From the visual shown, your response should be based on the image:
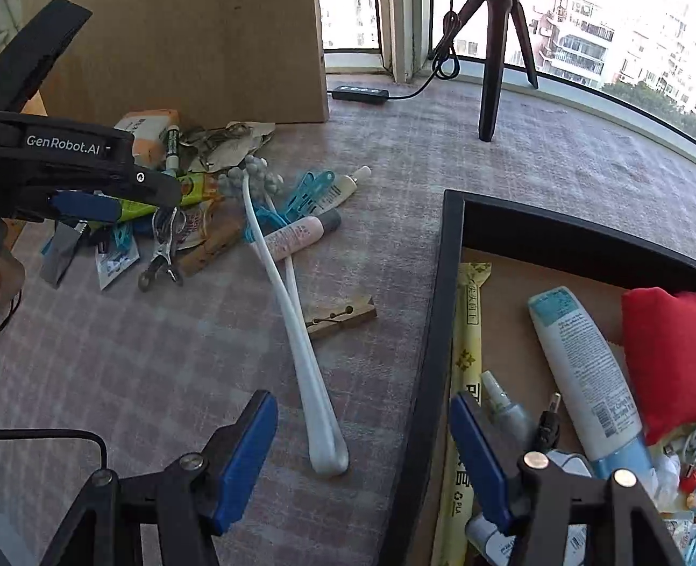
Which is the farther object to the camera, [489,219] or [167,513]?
[489,219]

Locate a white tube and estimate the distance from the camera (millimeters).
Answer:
(582, 370), 151 millimeters

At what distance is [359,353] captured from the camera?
0.201 metres

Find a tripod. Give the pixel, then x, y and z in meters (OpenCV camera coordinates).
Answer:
(494, 53), at (0.132, -0.219, 0.234)

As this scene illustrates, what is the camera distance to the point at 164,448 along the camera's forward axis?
0.596ft

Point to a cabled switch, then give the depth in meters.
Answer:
[359, 93], 0.336 meters

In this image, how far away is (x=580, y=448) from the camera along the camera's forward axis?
142mm

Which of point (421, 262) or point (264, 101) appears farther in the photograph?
point (264, 101)

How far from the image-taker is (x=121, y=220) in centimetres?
26.3

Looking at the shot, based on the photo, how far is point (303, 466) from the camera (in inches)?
6.71

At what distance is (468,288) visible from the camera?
0.202m

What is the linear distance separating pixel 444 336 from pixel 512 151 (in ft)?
0.767

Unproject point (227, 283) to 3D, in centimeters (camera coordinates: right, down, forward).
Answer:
(-9.1, 0.0, 24.0)

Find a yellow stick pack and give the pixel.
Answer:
(468, 345)

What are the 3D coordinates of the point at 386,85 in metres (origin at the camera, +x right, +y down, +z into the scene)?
(0.045, -0.250, 0.364)

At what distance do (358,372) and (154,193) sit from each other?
6.18 inches

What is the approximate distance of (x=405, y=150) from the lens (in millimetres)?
292

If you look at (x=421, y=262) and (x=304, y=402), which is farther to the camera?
(x=421, y=262)

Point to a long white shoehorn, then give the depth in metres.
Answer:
(303, 338), 0.189 metres

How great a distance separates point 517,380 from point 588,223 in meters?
0.117

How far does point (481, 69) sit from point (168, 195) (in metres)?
0.404

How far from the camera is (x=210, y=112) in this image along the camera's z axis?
339 millimetres

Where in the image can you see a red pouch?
[674, 360]
